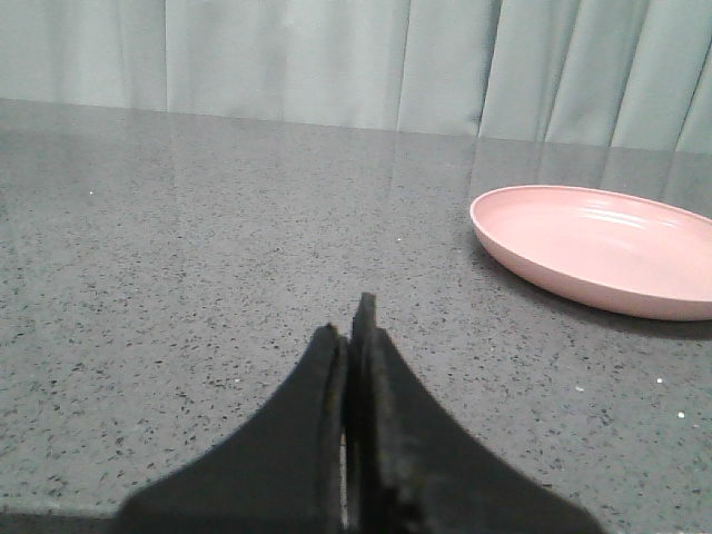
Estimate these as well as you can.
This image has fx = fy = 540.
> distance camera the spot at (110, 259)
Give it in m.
It's roughly 0.344 m from the lens.
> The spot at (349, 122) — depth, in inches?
30.2 in.
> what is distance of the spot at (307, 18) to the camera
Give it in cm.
The depth is 71.0 cm.
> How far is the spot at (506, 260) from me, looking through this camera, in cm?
About 35.6 cm.
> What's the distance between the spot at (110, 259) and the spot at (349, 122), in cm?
Close to 48.3 cm.
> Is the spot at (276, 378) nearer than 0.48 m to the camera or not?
Yes
